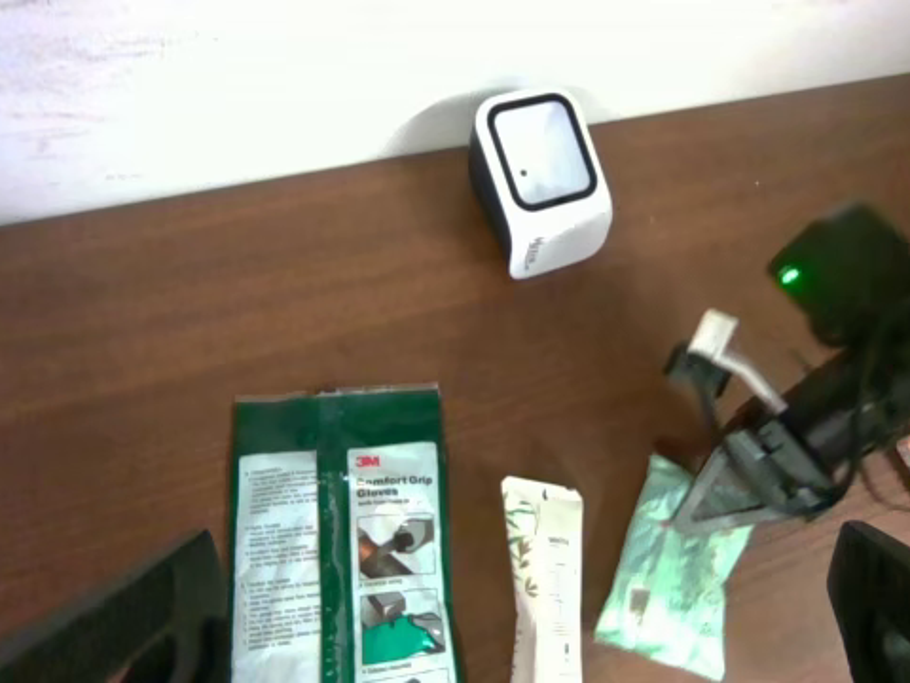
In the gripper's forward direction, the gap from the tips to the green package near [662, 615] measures 9 inches.
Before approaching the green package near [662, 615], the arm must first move 4 inches right and 11 inches down.
